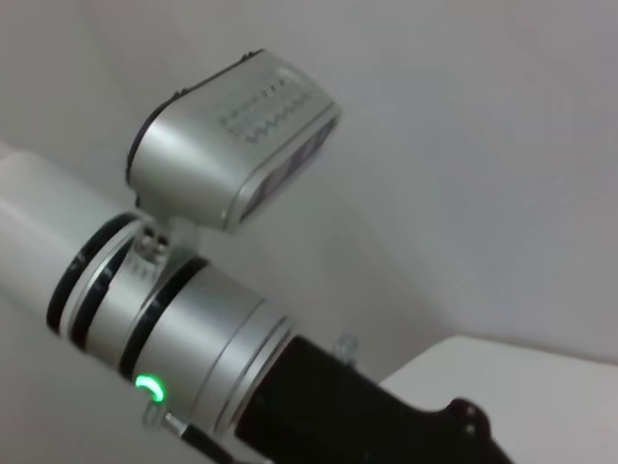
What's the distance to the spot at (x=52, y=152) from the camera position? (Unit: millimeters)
Around 1016 mm.
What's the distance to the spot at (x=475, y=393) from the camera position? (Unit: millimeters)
Around 690 mm.
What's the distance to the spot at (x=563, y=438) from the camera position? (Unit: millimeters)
Around 569 mm.
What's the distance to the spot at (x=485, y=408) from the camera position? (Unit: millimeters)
Around 656 mm.
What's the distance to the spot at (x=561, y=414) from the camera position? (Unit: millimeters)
Around 599 mm.
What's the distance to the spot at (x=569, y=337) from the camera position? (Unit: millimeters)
Around 673 mm.
